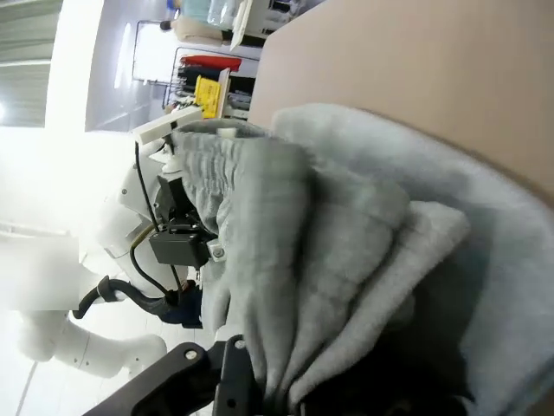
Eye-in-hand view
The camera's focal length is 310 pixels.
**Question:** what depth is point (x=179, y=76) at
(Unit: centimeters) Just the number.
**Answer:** 379.2

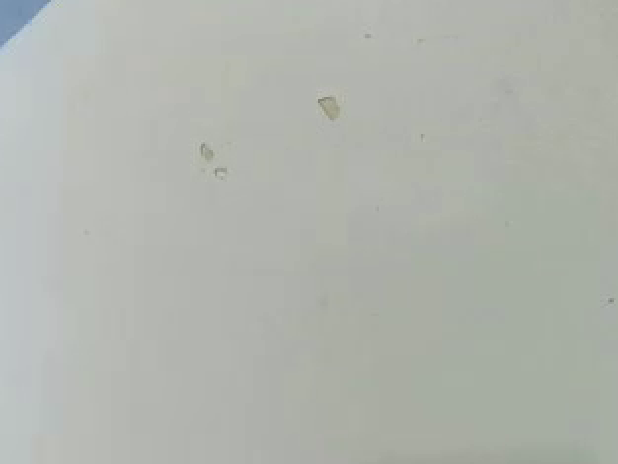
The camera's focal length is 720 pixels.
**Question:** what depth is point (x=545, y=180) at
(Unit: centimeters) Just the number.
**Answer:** 25.1

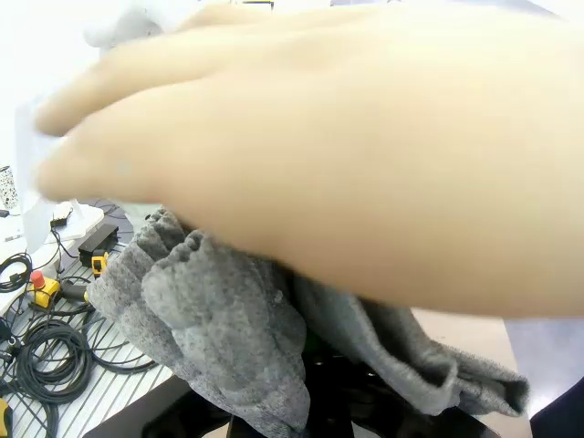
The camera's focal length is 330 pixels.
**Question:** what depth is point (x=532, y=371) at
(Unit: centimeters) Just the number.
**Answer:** 142.2

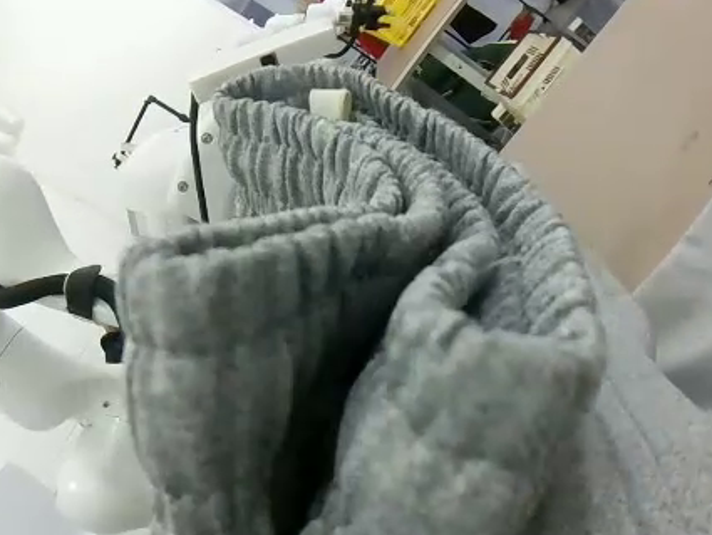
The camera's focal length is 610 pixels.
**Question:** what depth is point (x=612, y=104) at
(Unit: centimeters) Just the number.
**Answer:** 53.1

